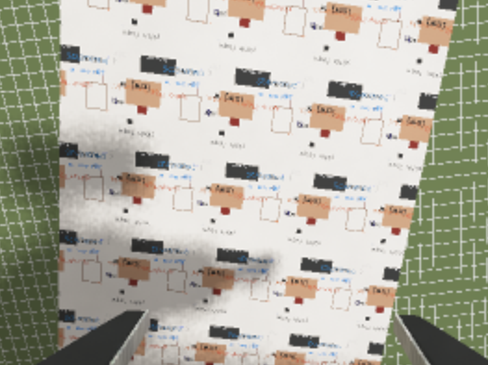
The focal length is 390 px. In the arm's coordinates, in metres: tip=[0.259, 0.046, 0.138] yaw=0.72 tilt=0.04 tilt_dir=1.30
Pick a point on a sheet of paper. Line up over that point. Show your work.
Sheet of paper: at (242, 165)
Going straight down, the gripper lands at: (266, 235)
Offset right in the image ≈ -0.014 m
Offset up in the image ≈ 0.043 m
Image right, in the arm's axes = (cos(yaw), sin(yaw)) = (cos(0.72), sin(0.72)) = (0.752, 0.659)
Image up, in the arm's axes = (-sin(yaw), cos(yaw)) = (-0.659, 0.752)
Move = offset right × image right + offset up × image up = -0.014 × (0.752, 0.659) + 0.043 × (-0.659, 0.752) = (-0.039, 0.023) m
Goal = tip + move = (0.259, 0.046) + (-0.039, 0.023) = (0.220, 0.069) m
Distance to move = √((-0.039)² + 0.023²) = 0.045 m
Lined up to begin with (within 0.02 m)? 0.045 ≥ 0.02, so no
